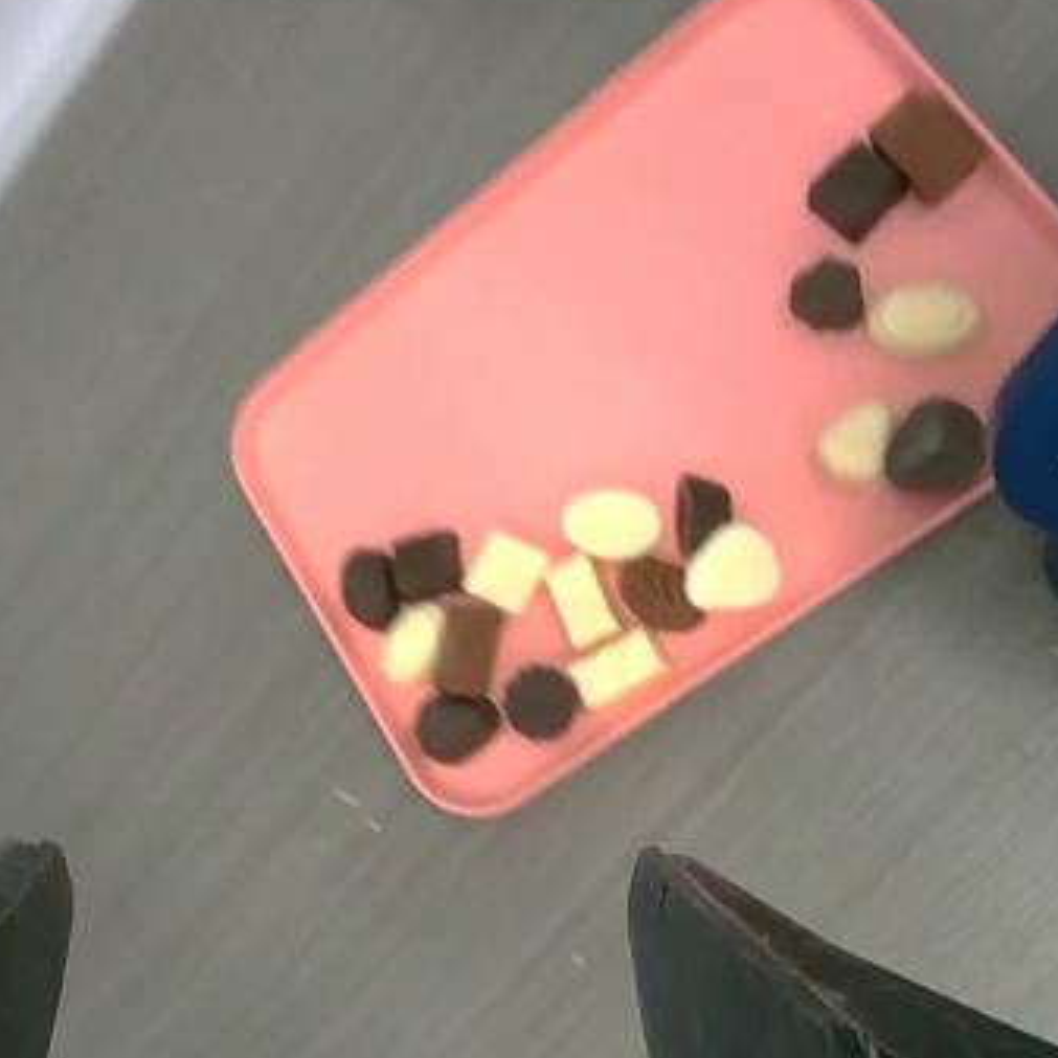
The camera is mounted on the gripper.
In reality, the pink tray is 0.31 meters wide.
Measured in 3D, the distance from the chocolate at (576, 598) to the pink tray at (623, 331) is 0.11 meters.
